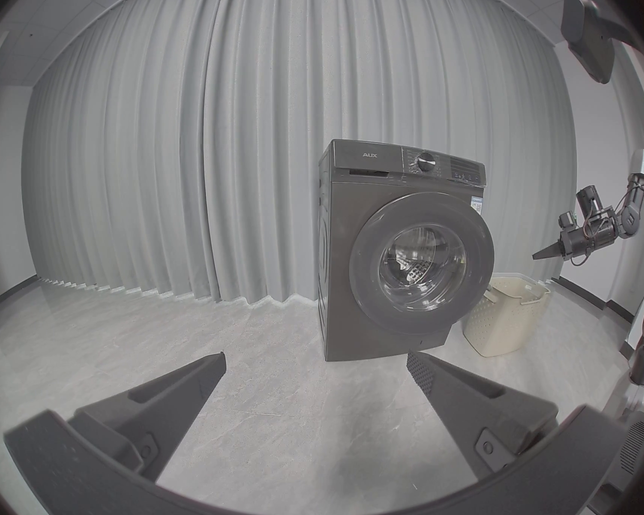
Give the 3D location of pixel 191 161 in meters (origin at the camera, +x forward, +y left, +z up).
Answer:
(0.909, 0.743, 0.555)

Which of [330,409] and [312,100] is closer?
[330,409]

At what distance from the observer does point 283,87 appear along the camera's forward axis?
2.809 ft

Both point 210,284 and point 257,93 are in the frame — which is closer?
point 257,93

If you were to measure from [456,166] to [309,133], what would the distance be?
2.381 ft

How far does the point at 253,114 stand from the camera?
90.0 centimetres

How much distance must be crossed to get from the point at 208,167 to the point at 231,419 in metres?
1.188

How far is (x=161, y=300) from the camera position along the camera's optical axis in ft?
3.740

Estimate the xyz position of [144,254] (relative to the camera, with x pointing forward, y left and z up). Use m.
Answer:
(1.106, 1.296, 0.021)

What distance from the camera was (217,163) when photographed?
0.951m

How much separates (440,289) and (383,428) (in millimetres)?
553

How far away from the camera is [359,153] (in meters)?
0.519

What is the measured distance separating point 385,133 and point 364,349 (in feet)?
3.600

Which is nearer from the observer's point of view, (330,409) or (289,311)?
(330,409)

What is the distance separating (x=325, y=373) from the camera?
73.6 centimetres

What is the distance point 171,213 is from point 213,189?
14.15 inches

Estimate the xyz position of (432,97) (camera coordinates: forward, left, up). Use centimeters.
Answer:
(87.2, -67.8, 95.8)

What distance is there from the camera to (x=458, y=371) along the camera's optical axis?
0.064 metres

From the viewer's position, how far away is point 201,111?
81.0cm

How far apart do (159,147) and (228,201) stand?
0.597 metres

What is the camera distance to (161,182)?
0.934 meters
